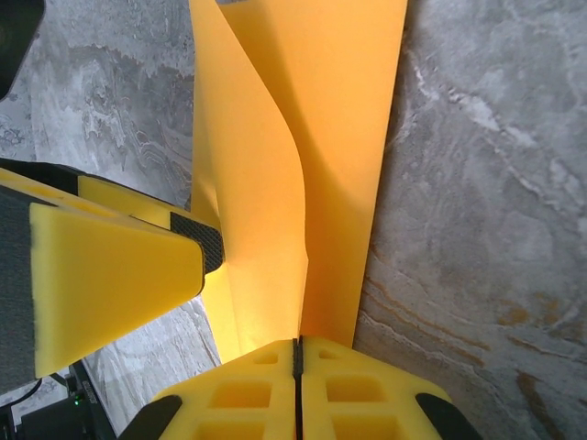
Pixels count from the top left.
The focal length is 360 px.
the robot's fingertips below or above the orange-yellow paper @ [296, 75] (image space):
below
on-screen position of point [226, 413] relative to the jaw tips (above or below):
below
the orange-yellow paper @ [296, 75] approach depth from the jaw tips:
3.0 cm
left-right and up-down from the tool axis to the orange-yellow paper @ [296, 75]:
0.0 cm to the left and 6.6 cm up
